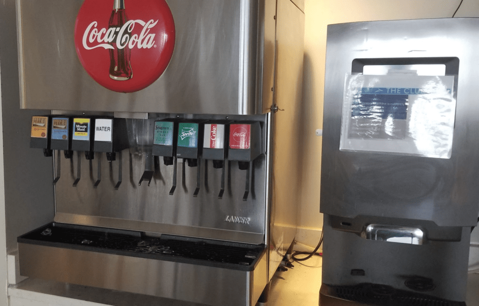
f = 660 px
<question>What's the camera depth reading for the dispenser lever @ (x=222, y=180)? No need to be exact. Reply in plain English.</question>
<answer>Along the camera's viewing axis, the dispenser lever @ (x=222, y=180) is 2.1 metres out.</answer>
